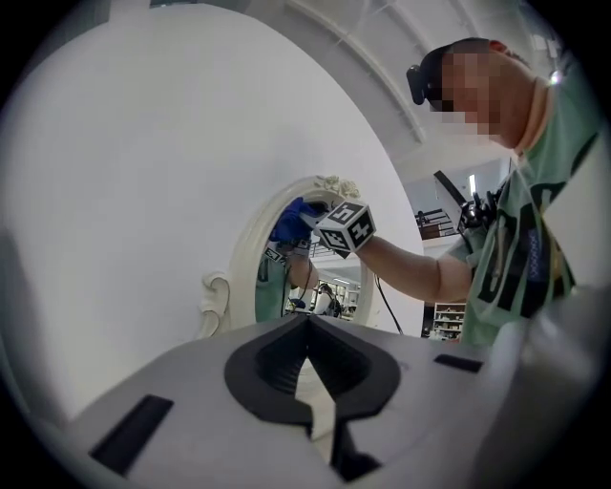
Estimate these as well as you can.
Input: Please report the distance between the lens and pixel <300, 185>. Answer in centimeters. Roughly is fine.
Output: 38
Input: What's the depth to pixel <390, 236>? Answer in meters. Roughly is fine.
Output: 0.81
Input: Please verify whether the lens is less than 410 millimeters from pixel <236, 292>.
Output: Yes.
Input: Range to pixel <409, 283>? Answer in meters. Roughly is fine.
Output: 0.30
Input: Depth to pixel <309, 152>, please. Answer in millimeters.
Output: 461
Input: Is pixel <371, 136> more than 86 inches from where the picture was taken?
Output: No.
